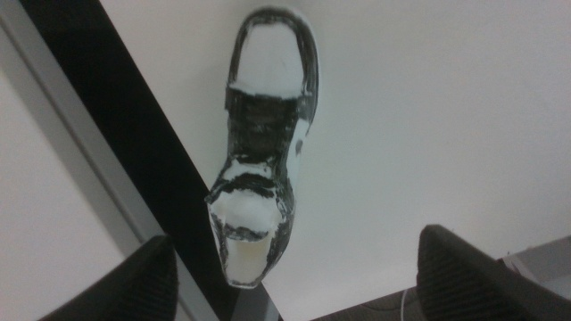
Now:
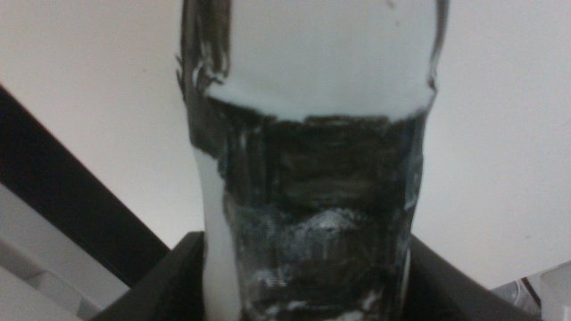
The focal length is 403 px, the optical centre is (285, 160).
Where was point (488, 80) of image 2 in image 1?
[397, 141]
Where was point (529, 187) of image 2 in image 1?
[446, 215]
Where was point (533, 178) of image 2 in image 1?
[447, 208]
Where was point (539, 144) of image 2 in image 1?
[442, 183]
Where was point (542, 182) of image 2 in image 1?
[454, 212]
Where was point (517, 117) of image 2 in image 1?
[421, 164]
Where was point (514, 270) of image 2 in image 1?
hidden
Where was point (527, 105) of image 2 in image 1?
[425, 157]
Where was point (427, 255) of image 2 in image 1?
on the gripper
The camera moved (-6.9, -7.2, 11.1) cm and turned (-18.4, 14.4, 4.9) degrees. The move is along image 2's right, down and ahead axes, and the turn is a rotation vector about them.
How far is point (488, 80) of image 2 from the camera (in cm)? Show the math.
In image 1: (397, 141)
Lens distortion: small
Without the rotation = (397, 141) rotated by (18.4, -14.4, -4.9) degrees = (289, 2)
Parallax in x = 289 - 488 = -199 px
Pixels from centre = 289 - 285 = 4 px
Depth = (focal length * move right - pixels from centre * move ahead) / parallax = (403 * (-6.9) - 4 * 11.1) / (-199) = (-2780.7 - 44.4) / (-199) = -2825.1 / (-199) = 14.2 cm
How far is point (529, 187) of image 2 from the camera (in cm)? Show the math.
In image 1: (446, 215)
Lens distortion: small
Without the rotation = (446, 215) rotated by (18.4, -14.4, -4.9) degrees = (336, 75)
Parallax in x = 336 - 529 = -193 px
Pixels from centre = 336 - 285 = 51 px
Depth = (focal length * move right - pixels from centre * move ahead) / parallax = (403 * (-6.9) - 51 * 11.1) / (-193) = (-2780.7 - 566.1) / (-193) = -3346.8 / (-193) = 17.3 cm
